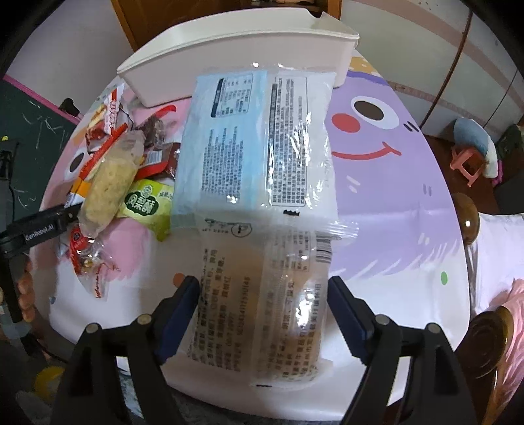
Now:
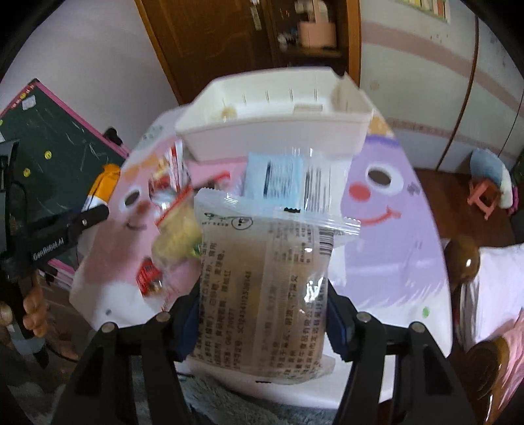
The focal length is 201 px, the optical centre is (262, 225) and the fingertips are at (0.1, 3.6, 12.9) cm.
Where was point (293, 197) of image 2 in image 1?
[253, 113]
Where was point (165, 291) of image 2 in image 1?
[94, 265]
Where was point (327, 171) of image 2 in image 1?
[303, 82]
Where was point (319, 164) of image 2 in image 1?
[290, 74]
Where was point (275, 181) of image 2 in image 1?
[229, 95]
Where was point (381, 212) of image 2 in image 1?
[376, 147]
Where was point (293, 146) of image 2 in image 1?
[256, 62]
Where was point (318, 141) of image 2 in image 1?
[291, 57]
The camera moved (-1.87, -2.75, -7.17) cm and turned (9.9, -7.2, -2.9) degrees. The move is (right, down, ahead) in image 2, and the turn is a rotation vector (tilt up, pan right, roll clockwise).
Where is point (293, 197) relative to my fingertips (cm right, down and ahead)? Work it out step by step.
Match in image 1: (253, 113)
Lens distortion: too large to triangulate
Depth: about 20.9 cm
Right of the camera = (x - centre x) * depth / focal length = (293 - 262) * 20.9 / 201 = 3.2 cm
Down from the camera = (y - centre y) * depth / focal length = (197 - 225) * 20.9 / 201 = -2.9 cm
From the fingertips = (right, down, depth) - fingertips = (3.2, -2.9, 20.9) - (0.1, 3.6, 12.9) = (3.1, -6.5, 8.0) cm
Would the fingertips close on that exact spot? no
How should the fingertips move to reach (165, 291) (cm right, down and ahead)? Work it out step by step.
Match in image 1: (94, 265)
Lens distortion: too large to triangulate
Depth: about 22.5 cm
Right of the camera: about -12.5 cm
Down from the camera: about 8.5 cm
From the fingertips = (right, down, depth) - fingertips = (-12.5, 8.5, 22.5) - (0.1, 3.6, 12.9) = (-12.6, 4.9, 9.6) cm
Would the fingertips close on that exact spot? no
